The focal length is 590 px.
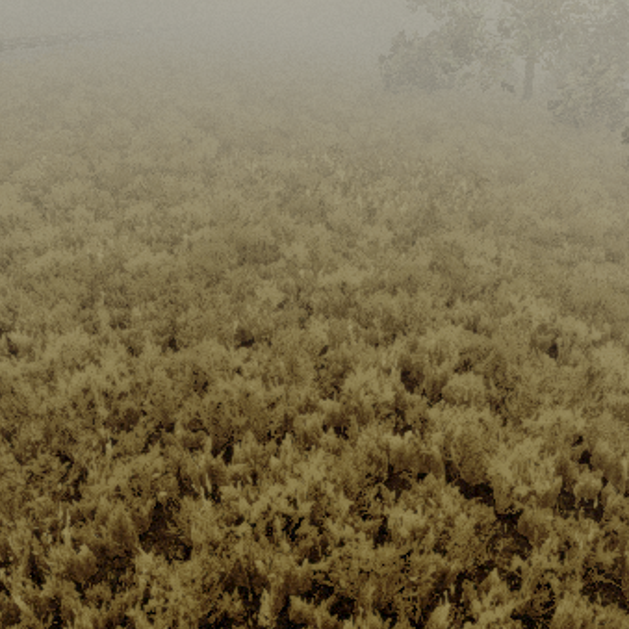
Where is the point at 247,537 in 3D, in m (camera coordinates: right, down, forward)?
(-0.45, 1.54, 4.10)

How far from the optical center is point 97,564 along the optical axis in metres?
4.28

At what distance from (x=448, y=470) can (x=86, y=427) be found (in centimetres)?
329

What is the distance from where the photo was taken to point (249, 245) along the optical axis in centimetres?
894

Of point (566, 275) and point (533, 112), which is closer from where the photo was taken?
point (566, 275)

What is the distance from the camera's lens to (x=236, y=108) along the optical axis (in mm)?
20024

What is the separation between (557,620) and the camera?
11.7ft

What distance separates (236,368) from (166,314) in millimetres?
1209

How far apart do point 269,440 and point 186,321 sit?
2159 millimetres

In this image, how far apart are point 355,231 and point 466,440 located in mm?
5534

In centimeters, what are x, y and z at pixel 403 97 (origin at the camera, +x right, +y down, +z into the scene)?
(391, -924, 2556)

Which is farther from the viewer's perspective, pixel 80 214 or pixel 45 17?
pixel 45 17

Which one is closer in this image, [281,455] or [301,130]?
[281,455]

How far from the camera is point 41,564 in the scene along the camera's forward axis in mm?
4077

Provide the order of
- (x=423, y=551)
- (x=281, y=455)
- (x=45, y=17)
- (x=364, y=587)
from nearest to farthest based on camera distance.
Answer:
(x=364, y=587) < (x=423, y=551) < (x=281, y=455) < (x=45, y=17)

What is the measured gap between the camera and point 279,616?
390 centimetres

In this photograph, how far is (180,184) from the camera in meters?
10.6

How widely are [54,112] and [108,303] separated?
1118cm

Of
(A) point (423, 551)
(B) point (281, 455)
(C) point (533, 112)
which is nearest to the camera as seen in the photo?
(A) point (423, 551)

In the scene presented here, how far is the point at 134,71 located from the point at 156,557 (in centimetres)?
2589

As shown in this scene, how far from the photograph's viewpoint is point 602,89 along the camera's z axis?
822 inches

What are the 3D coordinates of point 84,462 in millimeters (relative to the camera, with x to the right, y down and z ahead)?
(-1817, 1199, 4910)

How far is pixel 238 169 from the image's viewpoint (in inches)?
497
